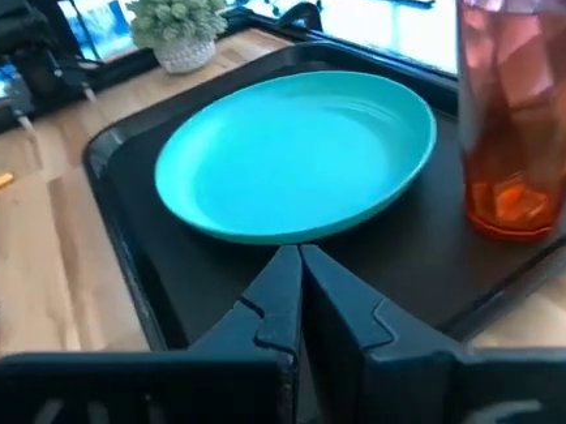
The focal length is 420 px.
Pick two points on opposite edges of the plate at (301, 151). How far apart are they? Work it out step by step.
Actual span ≈ 24.3 cm
Opposite edges: (161, 195), (433, 121)
Span in the image = √((433 − 161)² + (195 − 121)²) = 282 px
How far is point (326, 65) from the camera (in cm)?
56.8
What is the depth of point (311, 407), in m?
0.236
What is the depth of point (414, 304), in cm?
27.2
